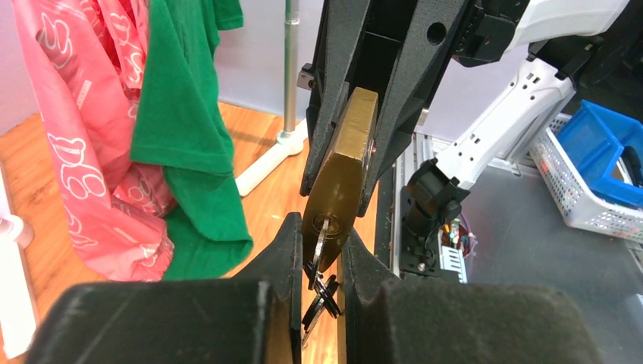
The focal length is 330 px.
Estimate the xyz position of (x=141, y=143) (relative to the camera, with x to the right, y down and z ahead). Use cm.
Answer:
(-18.1, -4.0, 31.6)

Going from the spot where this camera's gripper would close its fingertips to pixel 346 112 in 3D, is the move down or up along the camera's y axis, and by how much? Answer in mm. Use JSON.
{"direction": "up", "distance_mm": 43}

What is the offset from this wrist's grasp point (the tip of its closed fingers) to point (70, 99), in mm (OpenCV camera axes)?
(-213, -90, 120)

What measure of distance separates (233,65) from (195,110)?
20.83 inches

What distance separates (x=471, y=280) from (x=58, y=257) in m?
0.64

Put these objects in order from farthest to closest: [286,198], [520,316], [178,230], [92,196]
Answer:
[286,198]
[178,230]
[92,196]
[520,316]

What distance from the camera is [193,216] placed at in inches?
18.09

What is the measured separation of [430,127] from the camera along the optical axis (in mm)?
817

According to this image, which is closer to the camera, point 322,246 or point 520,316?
point 520,316

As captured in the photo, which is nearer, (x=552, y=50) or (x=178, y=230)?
(x=552, y=50)

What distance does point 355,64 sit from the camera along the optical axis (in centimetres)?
14.0

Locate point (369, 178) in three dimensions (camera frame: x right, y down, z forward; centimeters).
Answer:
(1.7, -0.3, 13.0)

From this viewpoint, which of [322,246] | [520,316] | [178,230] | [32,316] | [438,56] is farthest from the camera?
[178,230]

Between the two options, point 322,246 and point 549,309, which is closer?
point 549,309

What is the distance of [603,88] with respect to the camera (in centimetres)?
342.5

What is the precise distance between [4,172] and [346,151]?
2.277 feet

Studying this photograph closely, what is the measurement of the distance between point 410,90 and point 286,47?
0.47 m

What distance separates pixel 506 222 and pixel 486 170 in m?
0.16

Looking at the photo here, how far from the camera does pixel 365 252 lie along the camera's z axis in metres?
0.10

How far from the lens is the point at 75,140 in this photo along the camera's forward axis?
11.00 inches

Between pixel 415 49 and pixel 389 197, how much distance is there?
1.780ft

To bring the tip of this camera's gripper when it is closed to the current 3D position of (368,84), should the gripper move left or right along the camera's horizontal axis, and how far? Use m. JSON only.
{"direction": "right", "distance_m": 0.024}

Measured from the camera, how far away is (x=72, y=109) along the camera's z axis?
272 mm

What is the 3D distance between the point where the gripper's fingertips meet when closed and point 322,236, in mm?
39

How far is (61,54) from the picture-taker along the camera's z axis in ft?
0.88

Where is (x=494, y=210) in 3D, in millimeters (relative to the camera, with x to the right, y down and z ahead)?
(351, 53, 686)

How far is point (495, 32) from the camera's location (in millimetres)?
248
